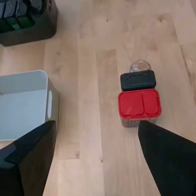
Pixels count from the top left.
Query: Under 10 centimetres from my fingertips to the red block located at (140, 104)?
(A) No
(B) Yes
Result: A
